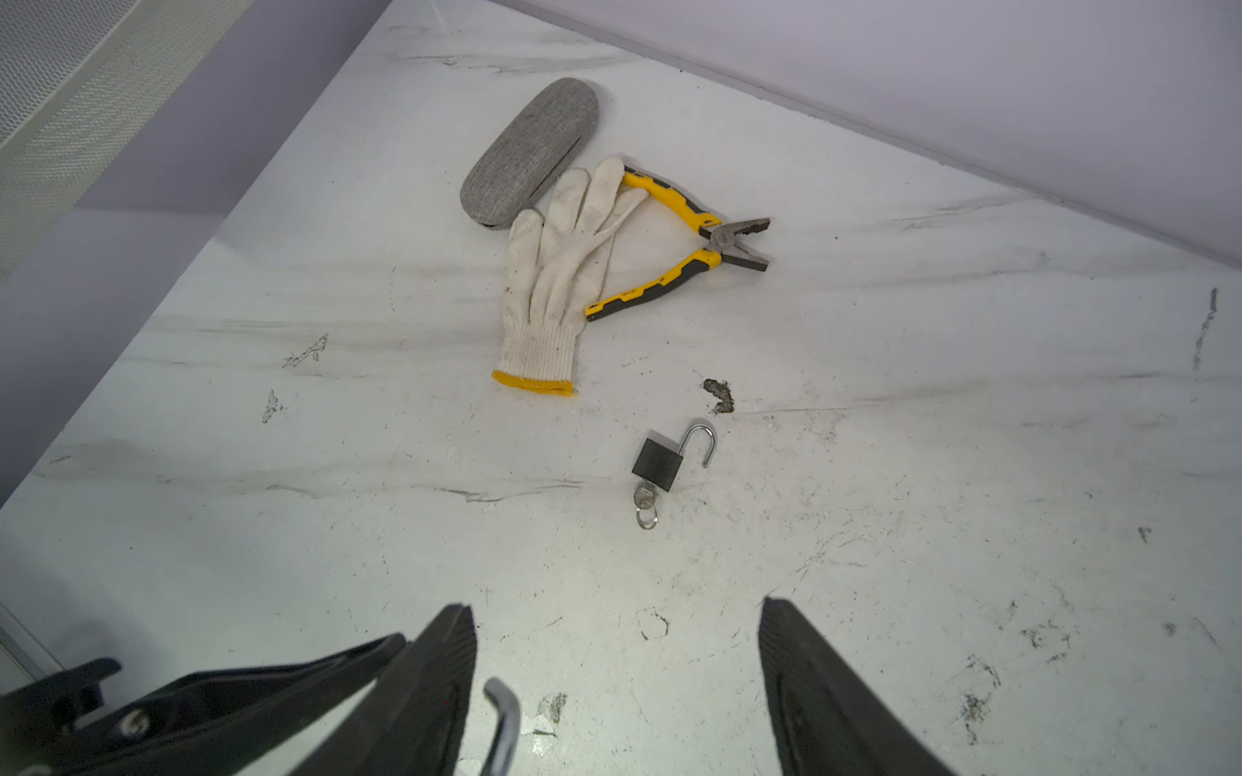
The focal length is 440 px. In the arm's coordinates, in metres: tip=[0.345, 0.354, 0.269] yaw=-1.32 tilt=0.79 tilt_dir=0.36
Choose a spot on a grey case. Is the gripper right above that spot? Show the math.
Grey case: at (541, 141)
Where the gripper would land: (645, 554)
Error right in the picture ≈ -0.084 m
Error up in the picture ≈ 0.328 m
Picture right, in the arm's axes = (cos(yaw), sin(yaw)) = (cos(-1.32), sin(-1.32)) = (0.248, -0.969)
Picture up, in the arm's axes = (-sin(yaw), cos(yaw)) = (0.969, 0.248)
Move = error right · picture right + error up · picture up = -0.084 · (0.248, -0.969) + 0.328 · (0.969, 0.248) = (0.297, 0.163) m
Target = tip + move = (0.345, 0.354) + (0.297, 0.163) = (0.642, 0.517) m
Length of the move = √(0.297² + 0.163²) = 0.339 m
Lined up (within 0.02 m)? 0.339 ≥ 0.02, so no
